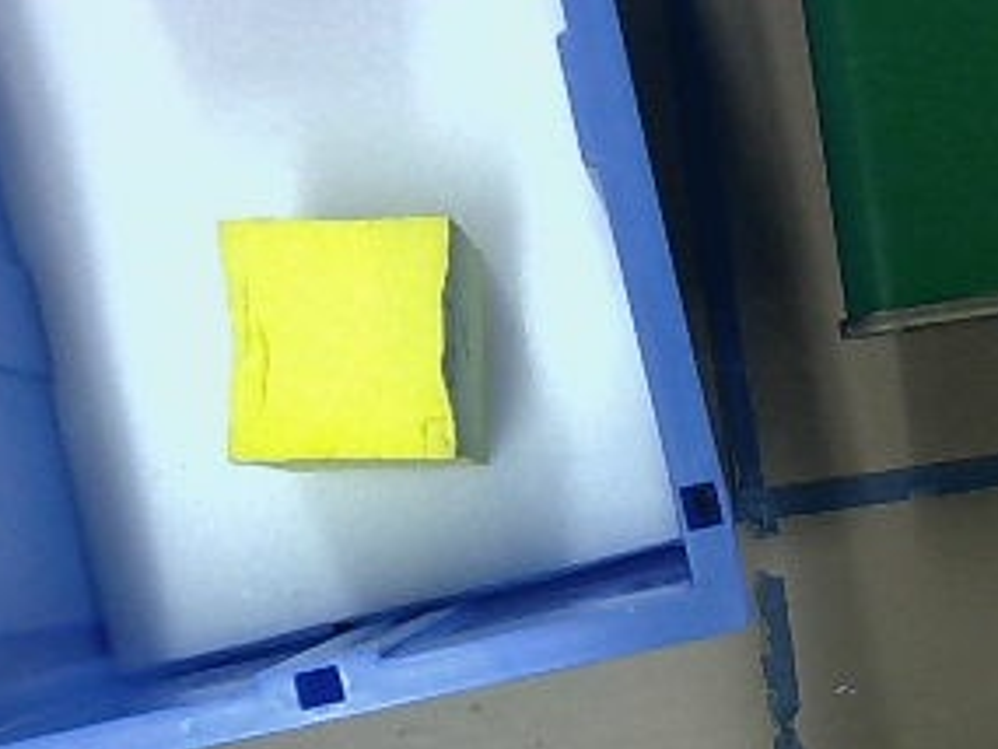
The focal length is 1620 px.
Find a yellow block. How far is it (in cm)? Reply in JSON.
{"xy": [351, 323], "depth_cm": 43.4}
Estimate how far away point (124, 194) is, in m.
0.491
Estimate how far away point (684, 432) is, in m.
0.398
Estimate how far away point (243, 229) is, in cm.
43.2
